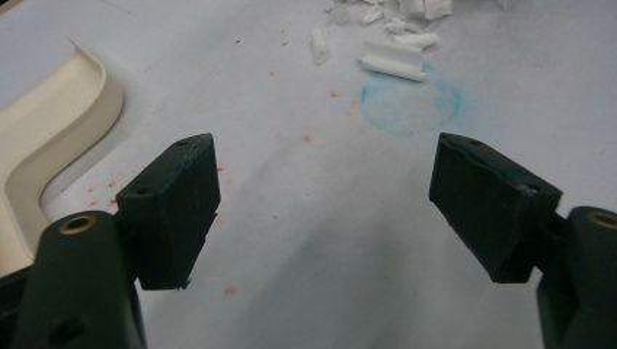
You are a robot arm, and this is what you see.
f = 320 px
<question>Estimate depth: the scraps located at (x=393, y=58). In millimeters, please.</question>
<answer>160 millimeters from the camera.</answer>
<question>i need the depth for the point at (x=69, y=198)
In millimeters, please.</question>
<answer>That's 164 millimeters.</answer>
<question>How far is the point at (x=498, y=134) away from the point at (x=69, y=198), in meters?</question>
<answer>I'd say 0.210 meters.</answer>
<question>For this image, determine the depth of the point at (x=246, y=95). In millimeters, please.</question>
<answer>Somewhere near 176 millimeters.</answer>
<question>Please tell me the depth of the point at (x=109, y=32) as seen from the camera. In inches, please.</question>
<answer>Approximately 9.6 inches.</answer>
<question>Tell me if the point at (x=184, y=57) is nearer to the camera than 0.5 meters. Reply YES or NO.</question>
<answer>YES.</answer>
